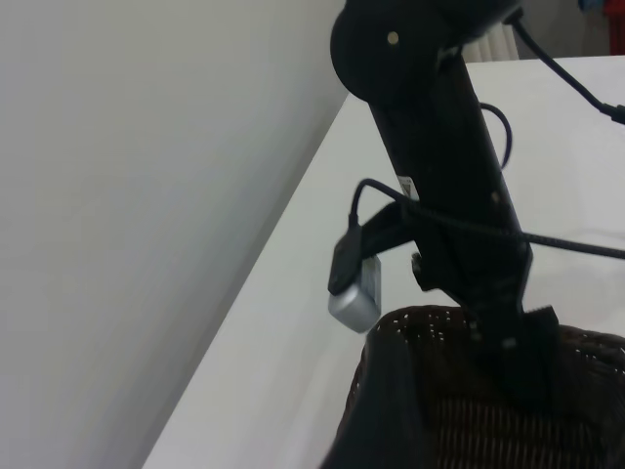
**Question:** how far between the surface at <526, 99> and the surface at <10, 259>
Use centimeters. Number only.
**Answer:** 61.5

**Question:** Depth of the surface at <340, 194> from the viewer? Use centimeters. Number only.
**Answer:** 79.6

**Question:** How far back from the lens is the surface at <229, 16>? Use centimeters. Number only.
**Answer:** 75.1

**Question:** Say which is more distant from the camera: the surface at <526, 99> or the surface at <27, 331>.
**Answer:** surface at <526, 99>

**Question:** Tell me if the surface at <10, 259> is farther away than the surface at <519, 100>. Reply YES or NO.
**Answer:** NO

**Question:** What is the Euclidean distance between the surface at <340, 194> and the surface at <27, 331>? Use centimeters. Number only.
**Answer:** 40.3

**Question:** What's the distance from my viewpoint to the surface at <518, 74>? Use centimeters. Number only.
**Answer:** 79.3

